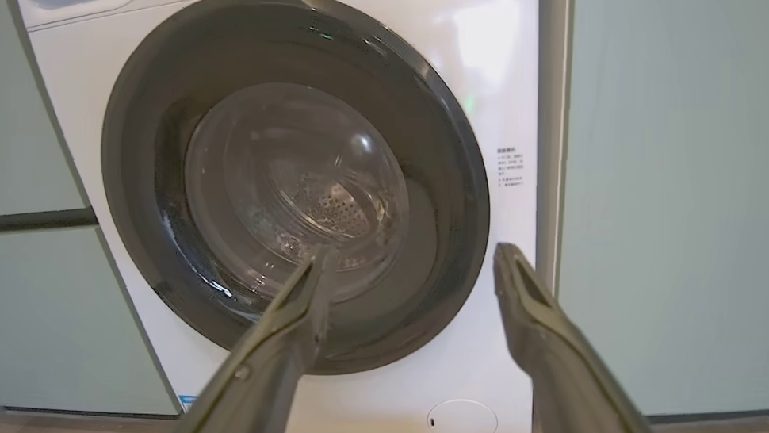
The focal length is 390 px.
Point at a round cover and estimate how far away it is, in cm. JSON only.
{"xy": [461, 422], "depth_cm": 61.8}
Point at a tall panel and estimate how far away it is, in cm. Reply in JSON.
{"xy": [698, 143], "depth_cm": 46.3}
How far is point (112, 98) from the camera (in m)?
0.447
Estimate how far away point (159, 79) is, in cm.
44.0
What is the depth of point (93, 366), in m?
0.670
